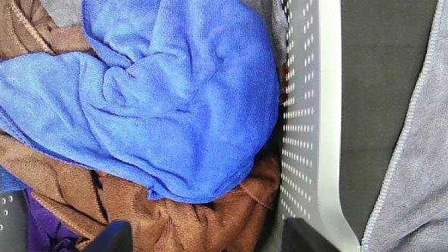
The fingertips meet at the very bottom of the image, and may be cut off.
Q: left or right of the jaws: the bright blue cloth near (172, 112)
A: left
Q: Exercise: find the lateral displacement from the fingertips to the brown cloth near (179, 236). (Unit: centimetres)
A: 1.8 to the left
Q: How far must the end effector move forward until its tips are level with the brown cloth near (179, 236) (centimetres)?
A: 14.6
